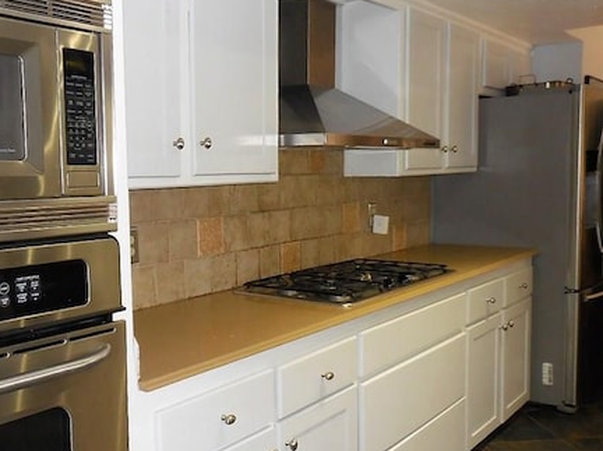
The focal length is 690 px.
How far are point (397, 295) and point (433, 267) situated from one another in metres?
0.69

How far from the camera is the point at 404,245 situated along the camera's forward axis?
13.5 feet

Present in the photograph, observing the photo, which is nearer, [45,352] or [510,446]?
[45,352]

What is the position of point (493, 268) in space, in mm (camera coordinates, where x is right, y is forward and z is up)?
(930, 3424, -211)

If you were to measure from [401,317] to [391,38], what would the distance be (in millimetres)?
1372

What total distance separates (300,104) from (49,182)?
156 cm

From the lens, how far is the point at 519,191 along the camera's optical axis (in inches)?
159

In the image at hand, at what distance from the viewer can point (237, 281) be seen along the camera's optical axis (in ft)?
9.23

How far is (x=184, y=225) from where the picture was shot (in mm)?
2560

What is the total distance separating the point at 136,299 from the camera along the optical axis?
93.1 inches

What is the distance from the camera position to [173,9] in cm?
202

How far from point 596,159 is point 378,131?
1.84 m

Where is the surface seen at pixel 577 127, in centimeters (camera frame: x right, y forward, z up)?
(149, 386, 53)

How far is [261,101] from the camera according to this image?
2376 mm

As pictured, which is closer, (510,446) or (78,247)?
(78,247)

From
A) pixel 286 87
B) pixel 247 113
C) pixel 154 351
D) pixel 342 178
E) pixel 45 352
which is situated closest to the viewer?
pixel 45 352

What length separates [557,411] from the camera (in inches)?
158

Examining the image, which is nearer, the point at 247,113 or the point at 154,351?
the point at 154,351

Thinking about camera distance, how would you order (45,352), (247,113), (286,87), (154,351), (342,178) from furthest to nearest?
1. (342,178)
2. (286,87)
3. (247,113)
4. (154,351)
5. (45,352)

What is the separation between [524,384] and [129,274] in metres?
3.06

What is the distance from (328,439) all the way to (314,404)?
0.16 m

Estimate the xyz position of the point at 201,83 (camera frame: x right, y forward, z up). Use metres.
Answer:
(-0.31, 2.12, 0.44)

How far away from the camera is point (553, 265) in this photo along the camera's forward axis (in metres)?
3.98
